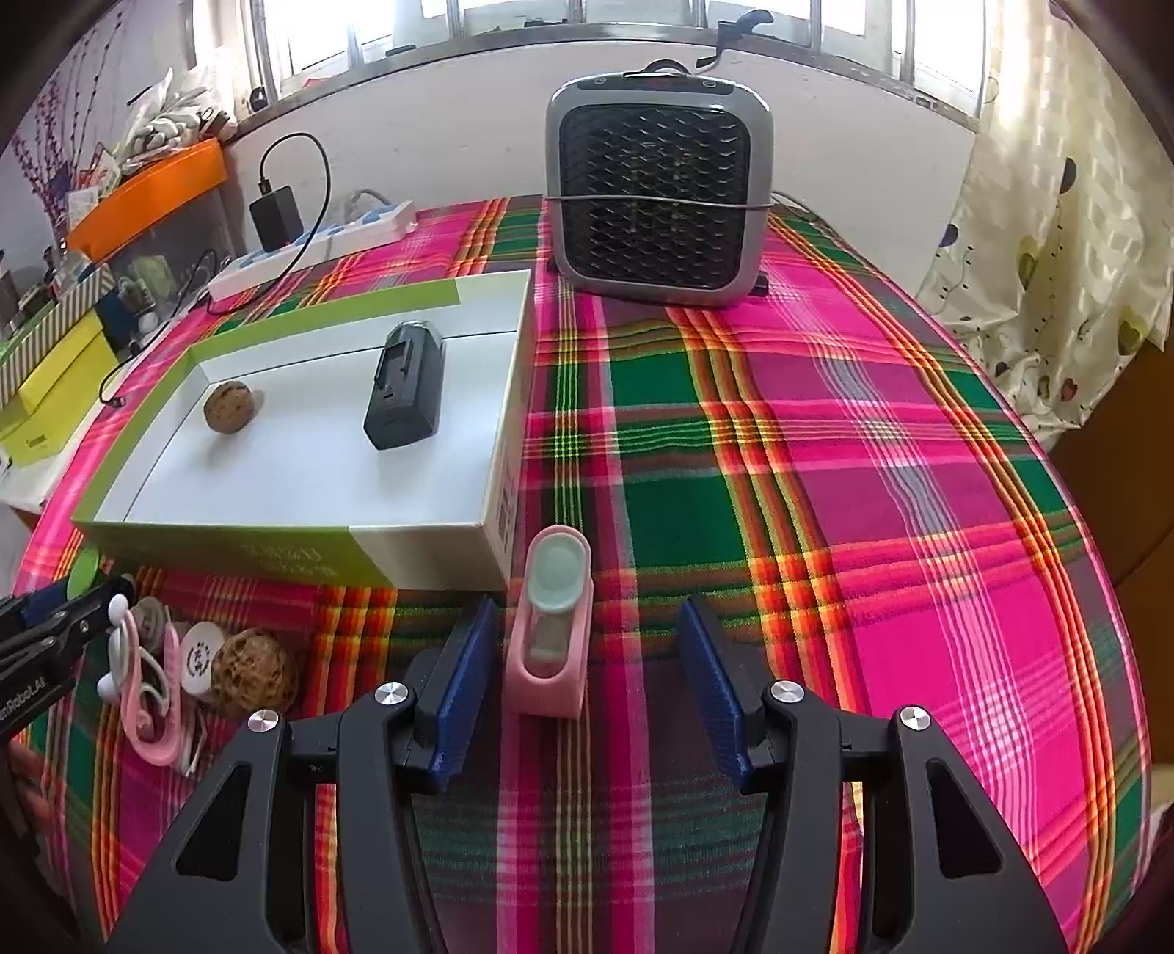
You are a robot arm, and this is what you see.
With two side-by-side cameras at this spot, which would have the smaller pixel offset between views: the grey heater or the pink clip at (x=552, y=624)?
the grey heater
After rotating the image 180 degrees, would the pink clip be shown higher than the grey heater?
yes
